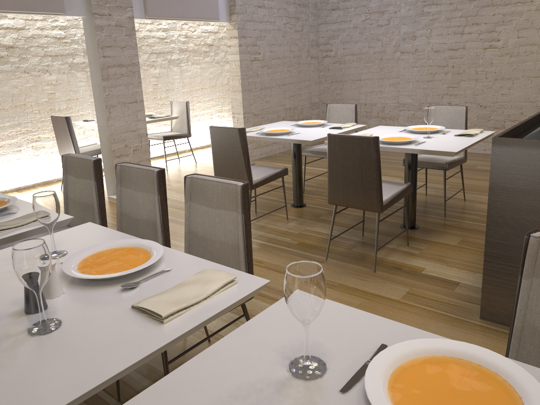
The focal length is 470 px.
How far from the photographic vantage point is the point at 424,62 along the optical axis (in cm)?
675

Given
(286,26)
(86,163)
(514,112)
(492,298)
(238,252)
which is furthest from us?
(286,26)

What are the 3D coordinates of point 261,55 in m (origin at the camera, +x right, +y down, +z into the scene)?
(-0.13, -1.83, 6.73)

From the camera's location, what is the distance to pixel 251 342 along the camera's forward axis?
109cm

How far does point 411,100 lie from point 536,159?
199 inches

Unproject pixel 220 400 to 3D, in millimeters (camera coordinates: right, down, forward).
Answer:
(-96, 422, 907)

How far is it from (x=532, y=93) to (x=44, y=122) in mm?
6233

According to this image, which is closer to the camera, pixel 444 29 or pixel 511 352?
pixel 511 352

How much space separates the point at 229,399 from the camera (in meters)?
0.91

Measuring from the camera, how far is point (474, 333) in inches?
93.8

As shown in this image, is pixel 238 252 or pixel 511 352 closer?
pixel 511 352

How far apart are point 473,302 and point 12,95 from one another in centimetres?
544

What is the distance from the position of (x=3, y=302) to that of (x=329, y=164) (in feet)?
7.29

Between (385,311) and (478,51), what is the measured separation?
193 inches

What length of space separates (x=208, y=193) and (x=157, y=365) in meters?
0.90

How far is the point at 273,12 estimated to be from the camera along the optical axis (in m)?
6.83

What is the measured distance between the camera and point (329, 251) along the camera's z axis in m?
3.49

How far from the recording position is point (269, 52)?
270 inches

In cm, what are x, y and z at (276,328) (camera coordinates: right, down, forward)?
(2, 36, 114)

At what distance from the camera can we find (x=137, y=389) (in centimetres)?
209

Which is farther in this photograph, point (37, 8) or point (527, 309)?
point (37, 8)

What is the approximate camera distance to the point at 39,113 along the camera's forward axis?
587 centimetres

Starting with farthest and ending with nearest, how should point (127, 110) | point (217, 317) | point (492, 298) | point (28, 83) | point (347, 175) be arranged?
point (28, 83)
point (127, 110)
point (347, 175)
point (492, 298)
point (217, 317)
